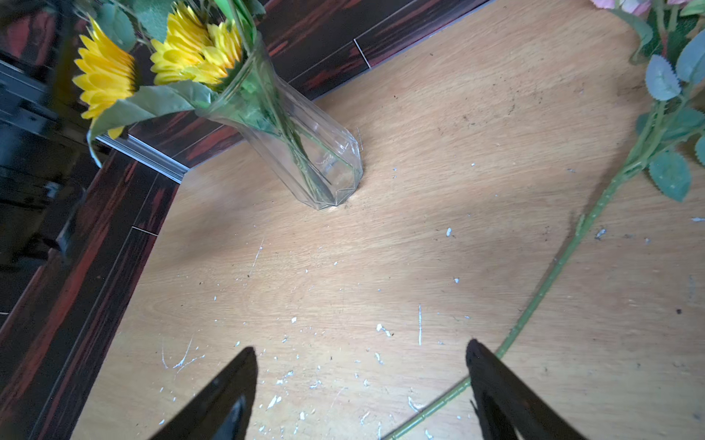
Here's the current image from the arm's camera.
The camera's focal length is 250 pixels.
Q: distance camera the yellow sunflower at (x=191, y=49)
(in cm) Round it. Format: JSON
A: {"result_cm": 19}
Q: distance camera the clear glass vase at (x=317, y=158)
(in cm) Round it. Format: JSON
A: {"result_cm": 30}
